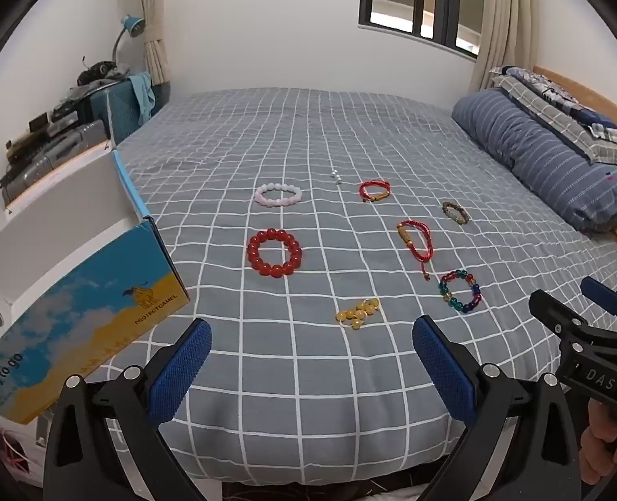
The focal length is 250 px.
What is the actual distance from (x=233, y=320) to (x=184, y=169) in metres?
0.413

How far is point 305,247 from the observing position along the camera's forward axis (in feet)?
1.031

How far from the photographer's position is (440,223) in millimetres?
366

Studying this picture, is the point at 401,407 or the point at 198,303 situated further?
the point at 198,303

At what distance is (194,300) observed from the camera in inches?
9.46

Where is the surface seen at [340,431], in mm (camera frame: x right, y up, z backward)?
(26, -149, -164)

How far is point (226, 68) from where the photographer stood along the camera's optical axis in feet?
3.084

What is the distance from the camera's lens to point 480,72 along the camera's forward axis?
0.825 m

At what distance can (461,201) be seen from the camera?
439mm

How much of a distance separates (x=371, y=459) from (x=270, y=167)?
1.648ft

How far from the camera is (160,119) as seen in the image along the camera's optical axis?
0.825m

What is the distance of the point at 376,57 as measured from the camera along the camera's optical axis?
36.42 inches

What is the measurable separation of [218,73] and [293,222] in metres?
1.130

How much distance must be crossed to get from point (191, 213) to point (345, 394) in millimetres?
325

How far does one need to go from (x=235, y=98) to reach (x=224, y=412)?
3.753ft

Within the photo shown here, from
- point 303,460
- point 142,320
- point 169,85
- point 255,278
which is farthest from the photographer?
point 169,85

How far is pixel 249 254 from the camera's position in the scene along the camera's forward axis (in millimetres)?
293

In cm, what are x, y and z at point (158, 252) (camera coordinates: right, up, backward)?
(-12.6, -0.2, -18.3)

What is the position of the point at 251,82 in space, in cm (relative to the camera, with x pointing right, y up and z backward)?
(-28.7, 83.9, -100.6)

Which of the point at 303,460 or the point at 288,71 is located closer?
the point at 303,460

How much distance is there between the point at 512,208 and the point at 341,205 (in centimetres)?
45.3

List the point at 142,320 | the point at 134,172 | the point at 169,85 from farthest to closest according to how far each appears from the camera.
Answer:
the point at 169,85 → the point at 134,172 → the point at 142,320

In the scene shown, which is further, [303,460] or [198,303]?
[198,303]
